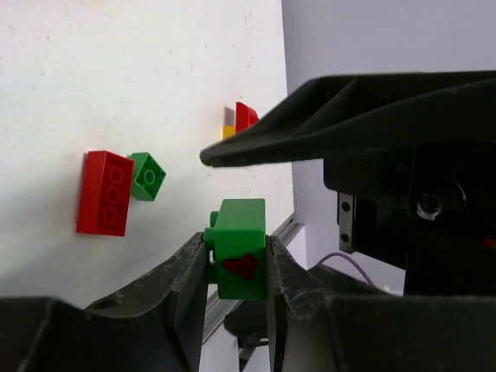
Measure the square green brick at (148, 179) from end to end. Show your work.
Real size ≈ 4.3 cm
Opposite edges: (146, 153), (150, 201)
Size in pixels = sqrt((150 - 146)^2 + (201 - 153)^2) = 48 px
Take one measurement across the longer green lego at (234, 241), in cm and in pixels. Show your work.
Real size ≈ 4.5 cm
Opposite edges: (234, 199), (235, 298)
Size in pixels = sqrt((235 - 234)^2 + (298 - 199)^2) = 99 px
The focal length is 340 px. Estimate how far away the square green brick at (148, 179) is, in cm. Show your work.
Depth = focal length * real size / size in pixels = 340 * 4.3 / 48 = 30.5 cm
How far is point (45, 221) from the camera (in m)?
0.237
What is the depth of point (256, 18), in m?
0.558
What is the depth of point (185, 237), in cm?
39.3
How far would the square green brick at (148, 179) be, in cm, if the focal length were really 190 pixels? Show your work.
Depth = focal length * real size / size in pixels = 190 * 4.3 / 48 = 17.0 cm
